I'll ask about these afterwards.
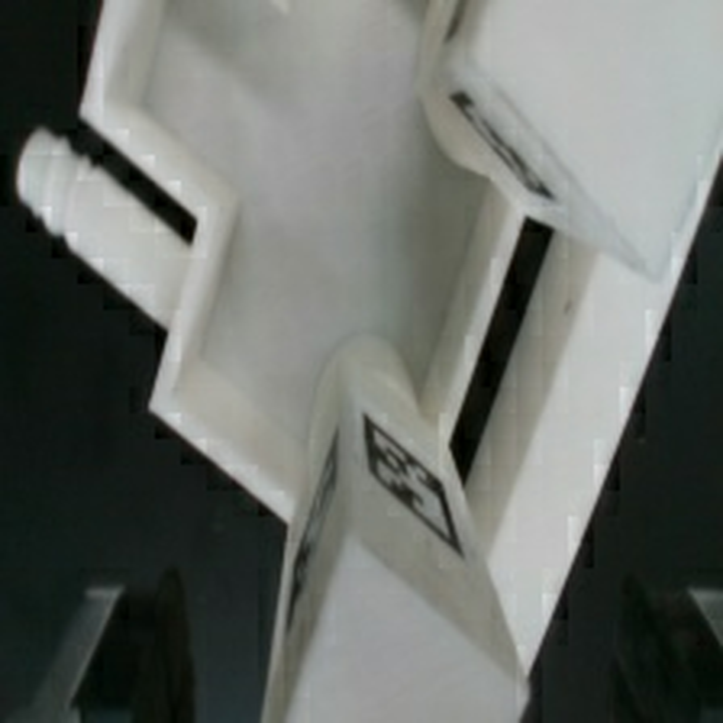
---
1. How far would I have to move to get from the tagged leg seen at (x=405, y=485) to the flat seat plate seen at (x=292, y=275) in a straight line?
6.8cm
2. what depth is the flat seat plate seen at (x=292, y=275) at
15.1cm
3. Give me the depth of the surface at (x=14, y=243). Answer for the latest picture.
15.1cm
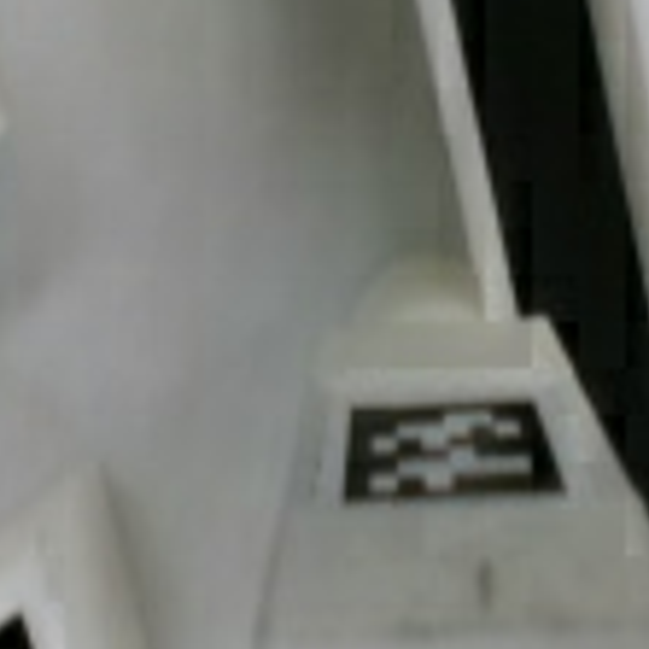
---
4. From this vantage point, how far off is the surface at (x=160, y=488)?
15.2cm
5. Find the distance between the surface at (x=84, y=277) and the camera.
14.9cm
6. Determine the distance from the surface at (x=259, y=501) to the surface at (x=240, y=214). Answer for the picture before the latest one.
5.2cm
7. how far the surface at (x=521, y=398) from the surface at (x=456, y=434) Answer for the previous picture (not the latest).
2.4cm
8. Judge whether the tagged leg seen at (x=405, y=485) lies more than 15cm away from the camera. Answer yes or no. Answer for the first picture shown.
No
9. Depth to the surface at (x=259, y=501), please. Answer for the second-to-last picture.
16.4cm
